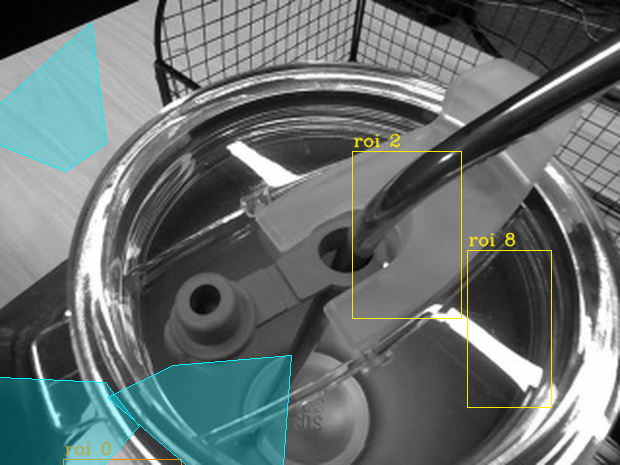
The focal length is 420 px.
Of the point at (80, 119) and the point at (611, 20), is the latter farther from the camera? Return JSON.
{"estimate": true}
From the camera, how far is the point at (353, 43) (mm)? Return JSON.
{"estimate_mm": 391}
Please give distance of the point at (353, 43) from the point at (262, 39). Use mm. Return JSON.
{"estimate_mm": 103}
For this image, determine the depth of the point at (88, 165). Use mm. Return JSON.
{"estimate_mm": 322}
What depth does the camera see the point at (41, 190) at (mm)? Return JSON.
{"estimate_mm": 307}
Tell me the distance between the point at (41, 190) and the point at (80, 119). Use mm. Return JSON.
{"estimate_mm": 81}
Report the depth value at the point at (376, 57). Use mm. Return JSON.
{"estimate_mm": 428}
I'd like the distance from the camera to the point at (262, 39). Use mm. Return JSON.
{"estimate_mm": 435}
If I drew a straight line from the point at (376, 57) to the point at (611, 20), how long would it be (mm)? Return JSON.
{"estimate_mm": 1716}
